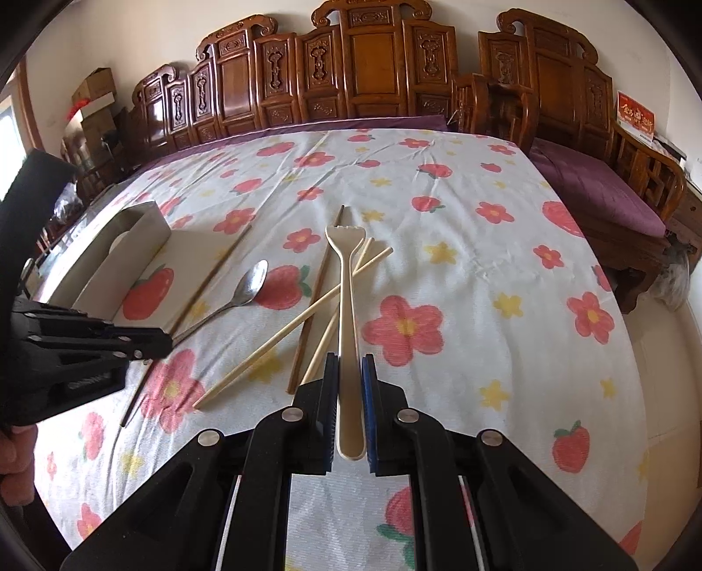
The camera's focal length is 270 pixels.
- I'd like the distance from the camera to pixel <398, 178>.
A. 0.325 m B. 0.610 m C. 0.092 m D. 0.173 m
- A
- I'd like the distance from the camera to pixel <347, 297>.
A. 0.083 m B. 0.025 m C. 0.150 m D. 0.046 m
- C
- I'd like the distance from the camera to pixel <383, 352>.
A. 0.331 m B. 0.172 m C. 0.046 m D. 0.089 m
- B
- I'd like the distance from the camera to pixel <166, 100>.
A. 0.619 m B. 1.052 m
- B
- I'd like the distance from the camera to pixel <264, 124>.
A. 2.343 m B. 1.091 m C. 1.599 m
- B
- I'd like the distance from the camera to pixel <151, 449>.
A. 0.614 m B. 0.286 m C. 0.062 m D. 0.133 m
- D
